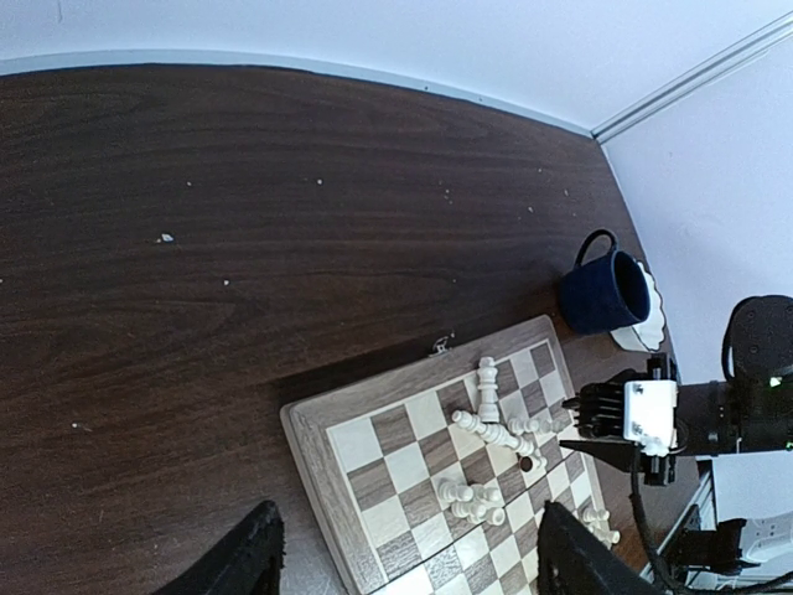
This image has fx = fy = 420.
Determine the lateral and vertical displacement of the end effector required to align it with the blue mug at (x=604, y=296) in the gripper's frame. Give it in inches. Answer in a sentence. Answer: The alignment correction needed for the blue mug at (x=604, y=296) in the gripper frame is 8 in right and 3 in down.
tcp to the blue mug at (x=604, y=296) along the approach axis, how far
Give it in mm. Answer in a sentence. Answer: In the gripper's forward direction, the gap from the tips to the blue mug at (x=604, y=296) measures 330 mm.
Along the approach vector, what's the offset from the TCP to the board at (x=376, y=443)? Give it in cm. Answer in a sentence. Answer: The gripper's remaining advance to be level with the board at (x=376, y=443) is 15 cm.
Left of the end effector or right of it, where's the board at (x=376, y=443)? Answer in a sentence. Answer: Measured against the claw, the board at (x=376, y=443) lies left.
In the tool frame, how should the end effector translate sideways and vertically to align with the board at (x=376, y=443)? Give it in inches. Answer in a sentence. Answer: To center the board at (x=376, y=443) on the tool axis, the gripper moves 1 in left and 4 in down.
